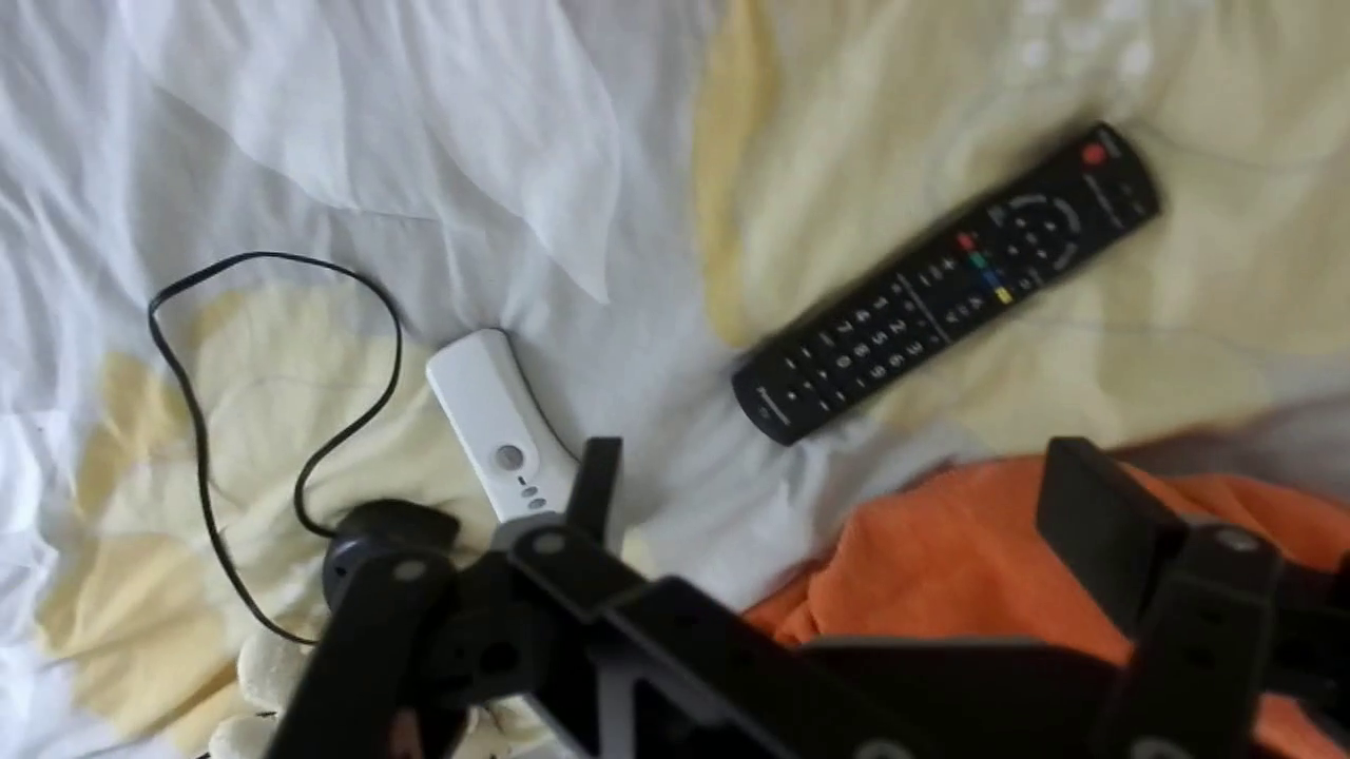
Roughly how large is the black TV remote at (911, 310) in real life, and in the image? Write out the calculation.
Actual size ≈ 21.2 cm
Edge pixels: (749, 418), (1141, 160)
Size in the image = √((1141 − 749)² + (418 − 160)²) = 469 px
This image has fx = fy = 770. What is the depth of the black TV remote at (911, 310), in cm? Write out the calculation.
Distance = focal length × actual size ÷ size in the image = 770 × 21.2 ÷ 469 = 34.8 cm
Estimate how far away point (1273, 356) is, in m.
0.362
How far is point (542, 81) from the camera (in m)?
0.371
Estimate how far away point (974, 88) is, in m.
0.340
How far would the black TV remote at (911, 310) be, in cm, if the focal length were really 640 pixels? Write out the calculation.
Distance = focal length × actual size ÷ size in the image = 640 × 21.2 ÷ 469 = 28.9 cm
